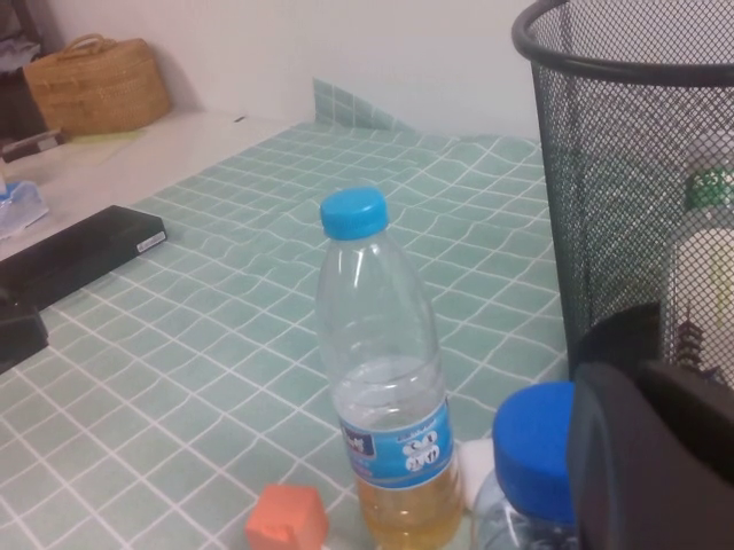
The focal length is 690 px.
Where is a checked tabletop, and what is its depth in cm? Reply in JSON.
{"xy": [231, 332], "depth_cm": 70.6}
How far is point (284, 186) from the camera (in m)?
1.02
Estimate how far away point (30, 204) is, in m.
1.03
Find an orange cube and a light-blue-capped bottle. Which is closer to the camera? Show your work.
Orange cube: pixel (288, 519), depth ≈ 43.0 cm
Light-blue-capped bottle: pixel (387, 379), depth ≈ 36.3 cm
Depths: 36.3 < 43.0
Closer to the camera: light-blue-capped bottle
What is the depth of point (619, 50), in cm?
45.9
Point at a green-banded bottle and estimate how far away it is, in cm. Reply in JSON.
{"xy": [705, 258], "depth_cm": 35.2}
